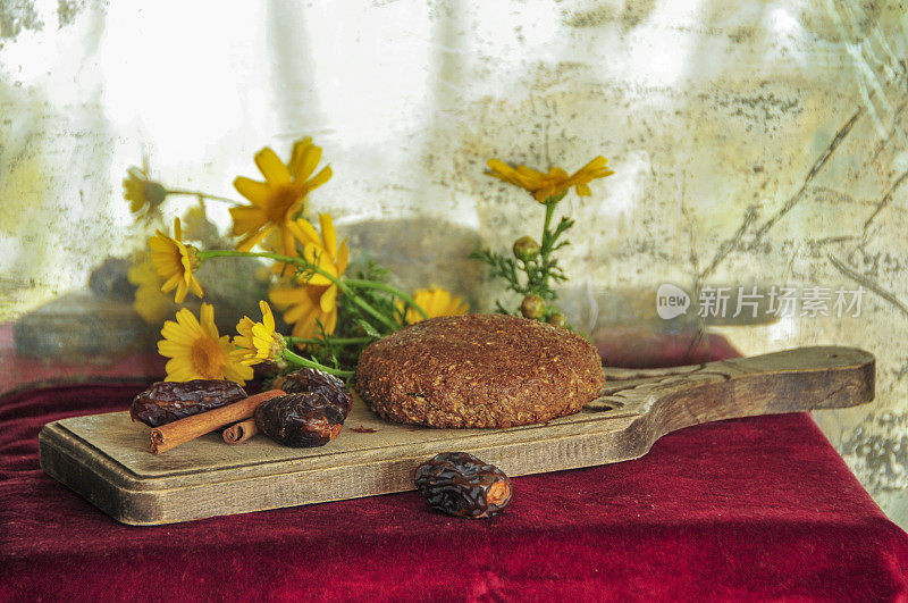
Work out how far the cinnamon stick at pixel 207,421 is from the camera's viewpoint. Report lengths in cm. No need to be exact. 52 centimeters
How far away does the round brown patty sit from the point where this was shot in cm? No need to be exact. 53 centimeters
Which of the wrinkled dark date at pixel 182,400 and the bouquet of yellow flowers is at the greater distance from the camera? The bouquet of yellow flowers
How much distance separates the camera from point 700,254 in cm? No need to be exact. 72 centimeters
